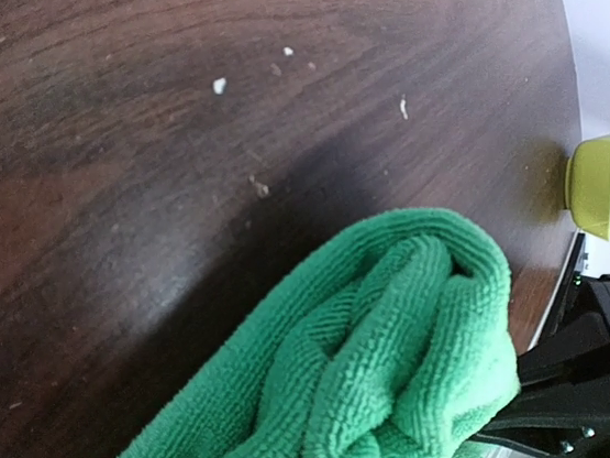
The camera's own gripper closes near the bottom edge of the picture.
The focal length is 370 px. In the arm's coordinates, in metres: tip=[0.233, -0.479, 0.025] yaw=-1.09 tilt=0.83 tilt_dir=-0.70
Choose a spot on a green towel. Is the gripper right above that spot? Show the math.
Green towel: pixel (361, 375)
Spot straight below the gripper: (302, 420)
Error right in the image: about -0.014 m (measured in the arm's xy plane; from this camera angle, the point appears right of the landing spot)
Error up in the image: about 0.033 m
Image right, in the arm's axes = (cos(yaw), sin(yaw)) = (cos(-1.09), sin(-1.09)) = (0.462, -0.887)
Image up, in the arm's axes = (-sin(yaw), cos(yaw)) = (0.887, 0.462)
Move = error right * image right + error up * image up = -0.014 * (0.462, -0.887) + 0.033 * (0.887, 0.462) = (0.023, 0.028) m
New position = tip + move = (0.233, -0.479) + (0.023, 0.028) = (0.256, -0.451) m
Length of the move = sqrt(0.023^2 + 0.028^2) = 0.036 m
Lined up (within 0.02 m)? 0.036 >= 0.02, so no
